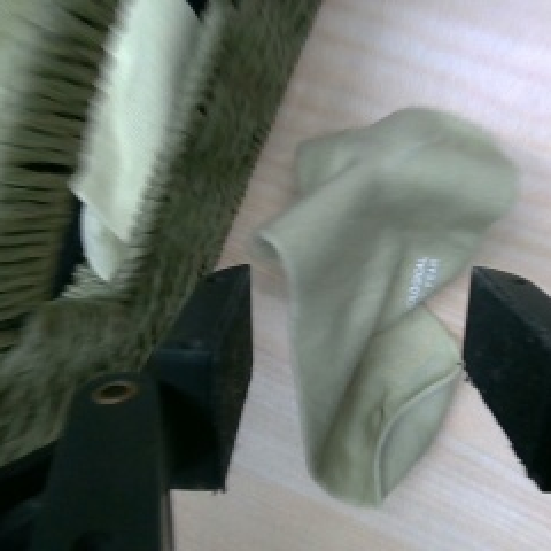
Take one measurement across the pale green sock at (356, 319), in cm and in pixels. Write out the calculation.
Physical span: about 13.6 cm
Edges: (312, 471), (419, 108)
Span in pixels = sqrt((419 - 312)^2 + (471 - 108)^2) = 378 px
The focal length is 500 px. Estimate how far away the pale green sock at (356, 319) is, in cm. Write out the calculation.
Distance from the camera = focal length * physical span / span in pixels = 500 * 13.6 / 378 = 18.0 cm
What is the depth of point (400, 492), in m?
0.193
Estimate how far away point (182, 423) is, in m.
0.075
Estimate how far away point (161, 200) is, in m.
0.132
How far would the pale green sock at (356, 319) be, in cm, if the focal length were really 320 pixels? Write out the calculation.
Distance from the camera = focal length * physical span / span in pixels = 320 * 13.6 / 378 = 11.5 cm
